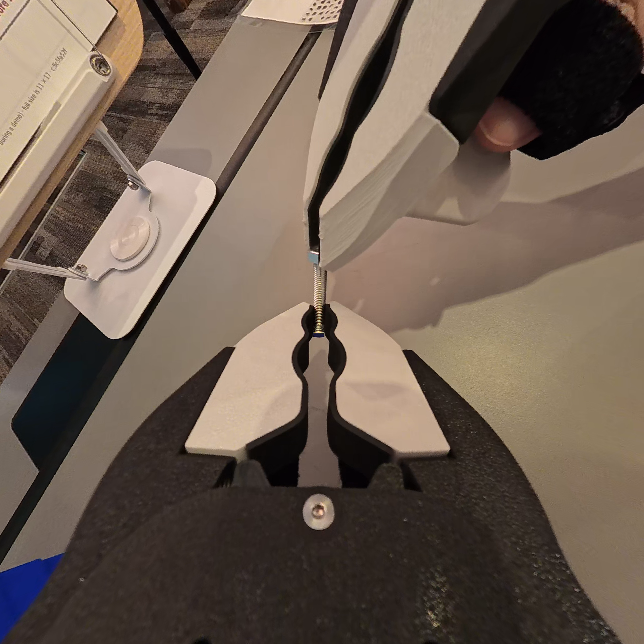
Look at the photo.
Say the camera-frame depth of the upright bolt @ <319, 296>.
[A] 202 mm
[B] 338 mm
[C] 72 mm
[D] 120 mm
[D]
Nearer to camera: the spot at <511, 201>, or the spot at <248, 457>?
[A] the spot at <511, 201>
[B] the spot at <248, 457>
[B]
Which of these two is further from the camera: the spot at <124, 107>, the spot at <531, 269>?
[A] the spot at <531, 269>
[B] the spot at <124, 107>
[B]
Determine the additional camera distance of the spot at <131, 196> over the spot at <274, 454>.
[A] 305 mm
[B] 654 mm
[A]
